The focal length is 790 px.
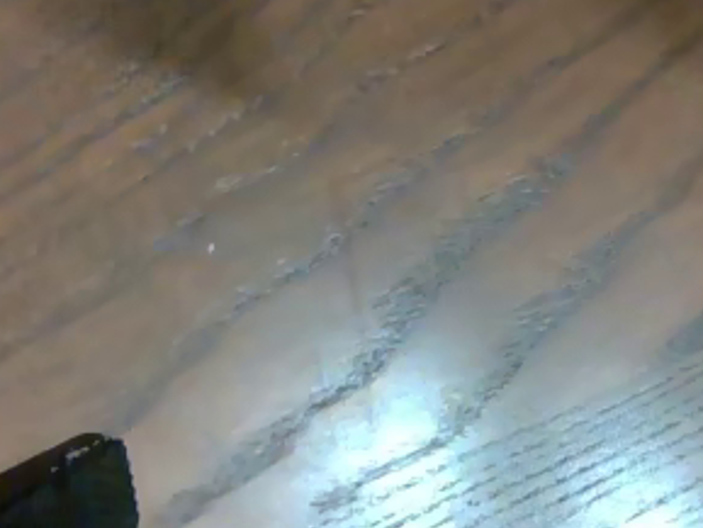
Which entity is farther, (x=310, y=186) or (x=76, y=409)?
(x=76, y=409)

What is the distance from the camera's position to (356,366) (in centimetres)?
16.1

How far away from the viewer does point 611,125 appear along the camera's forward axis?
0.137 m

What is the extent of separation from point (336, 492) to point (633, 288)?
75 mm

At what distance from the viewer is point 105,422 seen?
0.174 metres

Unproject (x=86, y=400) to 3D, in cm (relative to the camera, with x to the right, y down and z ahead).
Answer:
(-5.2, 2.7, 17.3)

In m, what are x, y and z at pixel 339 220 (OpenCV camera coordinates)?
(-0.002, -0.008, 0.152)

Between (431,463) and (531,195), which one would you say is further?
(431,463)

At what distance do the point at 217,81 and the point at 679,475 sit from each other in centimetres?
12.0

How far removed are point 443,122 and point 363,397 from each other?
5.8cm

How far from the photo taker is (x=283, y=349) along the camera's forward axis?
162 mm

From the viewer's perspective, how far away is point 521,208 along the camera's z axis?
0.145 m

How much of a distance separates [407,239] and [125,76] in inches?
2.31

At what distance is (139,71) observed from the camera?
149 millimetres

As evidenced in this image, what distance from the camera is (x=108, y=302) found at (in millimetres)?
165

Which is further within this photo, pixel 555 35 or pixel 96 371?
pixel 96 371

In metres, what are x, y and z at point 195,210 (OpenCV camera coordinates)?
(-0.028, -0.010, 0.156)

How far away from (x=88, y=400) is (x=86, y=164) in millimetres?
49

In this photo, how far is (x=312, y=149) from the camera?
0.148m

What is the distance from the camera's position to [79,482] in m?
0.096

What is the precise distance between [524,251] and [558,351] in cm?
2.2
